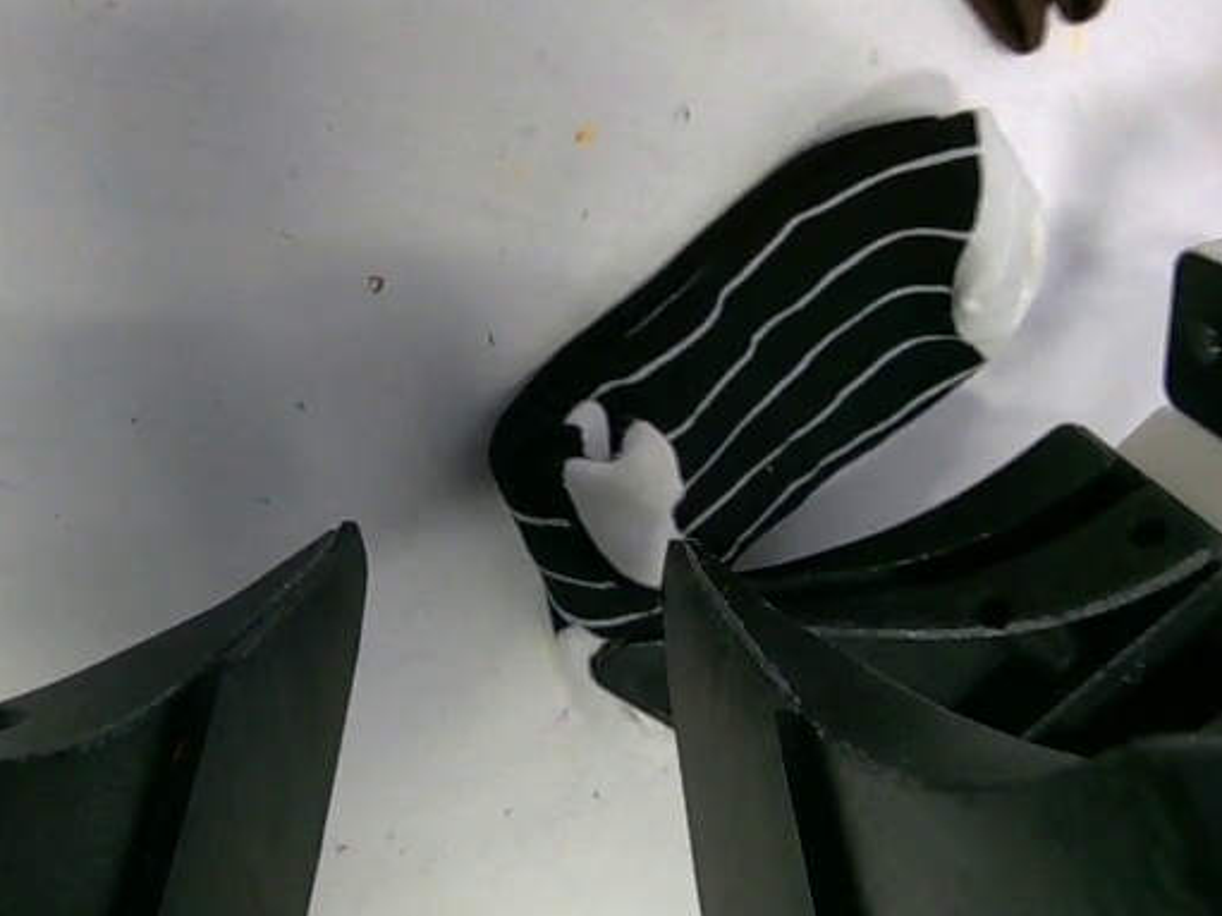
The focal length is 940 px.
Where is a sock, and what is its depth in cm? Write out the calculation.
Position in the image: (852, 288)
Edges: (532, 555), (1010, 158)
Size in pixels = √((1010 - 532)² + (555 - 158)²) = 621 px
Real size ≈ 12.8 cm
Distance = focal length × real size / size in pixels = 940 × 12.8 / 621 = 19.4 cm
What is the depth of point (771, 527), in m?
0.240
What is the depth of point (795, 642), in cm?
10.0
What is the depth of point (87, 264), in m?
0.124
